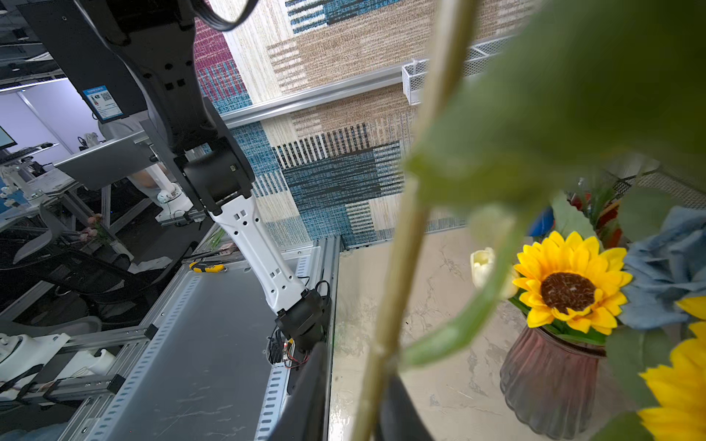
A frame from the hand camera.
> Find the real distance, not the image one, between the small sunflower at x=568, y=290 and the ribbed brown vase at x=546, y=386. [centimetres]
About 17.3 centimeters
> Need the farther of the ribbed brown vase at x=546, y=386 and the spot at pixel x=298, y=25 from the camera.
The spot at pixel x=298, y=25
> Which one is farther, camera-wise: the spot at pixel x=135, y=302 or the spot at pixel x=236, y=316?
The spot at pixel x=135, y=302
